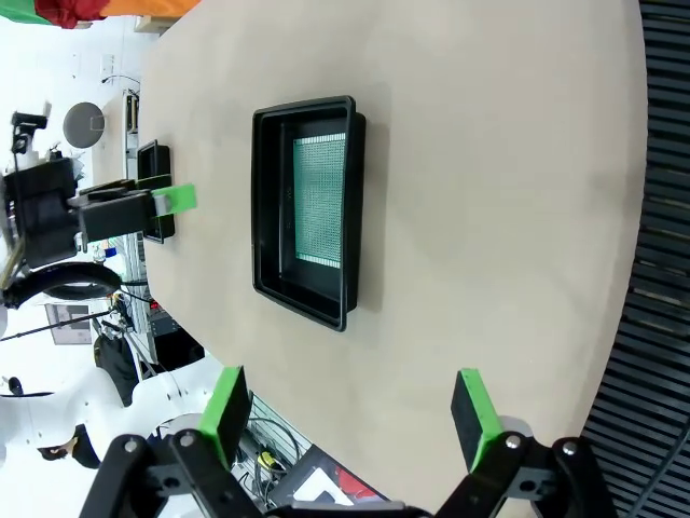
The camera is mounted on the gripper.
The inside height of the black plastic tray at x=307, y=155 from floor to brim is 3.0 centimetres.
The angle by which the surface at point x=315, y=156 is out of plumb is 89 deg.
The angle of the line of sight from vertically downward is 48 deg.
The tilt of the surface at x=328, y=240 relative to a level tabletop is 3 deg.
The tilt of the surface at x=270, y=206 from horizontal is 80 deg.
